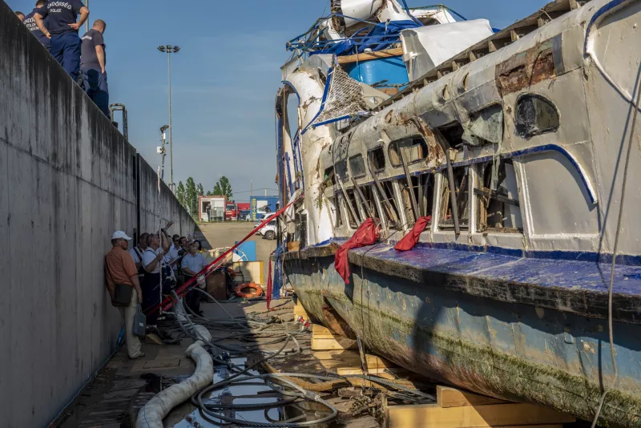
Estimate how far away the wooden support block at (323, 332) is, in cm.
1004.7
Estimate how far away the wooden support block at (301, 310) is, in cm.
1313.3
